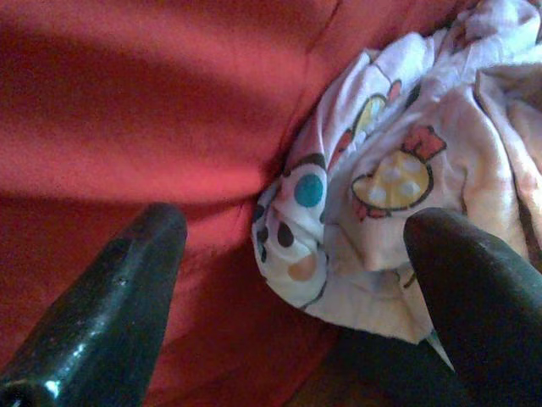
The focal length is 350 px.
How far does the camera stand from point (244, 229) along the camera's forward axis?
0.948 feet

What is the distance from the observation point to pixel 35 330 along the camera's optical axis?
5.6cm

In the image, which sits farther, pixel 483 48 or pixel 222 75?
pixel 483 48

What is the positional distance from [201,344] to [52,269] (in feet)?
0.69

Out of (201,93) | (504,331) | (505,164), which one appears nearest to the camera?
(504,331)

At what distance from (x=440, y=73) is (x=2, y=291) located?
0.40m

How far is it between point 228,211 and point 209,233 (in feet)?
0.09

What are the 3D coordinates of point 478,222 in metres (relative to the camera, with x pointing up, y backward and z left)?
(-0.015, -0.249, -0.150)

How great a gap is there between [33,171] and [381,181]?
9.70 inches

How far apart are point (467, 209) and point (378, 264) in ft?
0.26

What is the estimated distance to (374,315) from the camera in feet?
1.09

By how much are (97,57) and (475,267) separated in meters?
0.11

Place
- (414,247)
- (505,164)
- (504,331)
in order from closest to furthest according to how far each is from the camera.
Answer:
(504,331), (414,247), (505,164)

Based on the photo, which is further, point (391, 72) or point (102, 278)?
point (391, 72)

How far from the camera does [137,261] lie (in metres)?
0.07

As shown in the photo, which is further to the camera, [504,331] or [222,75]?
[222,75]

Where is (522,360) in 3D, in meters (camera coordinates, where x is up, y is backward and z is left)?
(-0.028, -0.060, -0.044)

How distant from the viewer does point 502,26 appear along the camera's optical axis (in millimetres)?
400

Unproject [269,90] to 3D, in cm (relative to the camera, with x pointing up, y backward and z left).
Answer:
(6.5, -19.8, 0.2)

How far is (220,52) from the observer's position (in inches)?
5.29

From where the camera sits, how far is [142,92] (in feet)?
0.38

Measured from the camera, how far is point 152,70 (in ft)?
0.37

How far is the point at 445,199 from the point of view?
263 millimetres
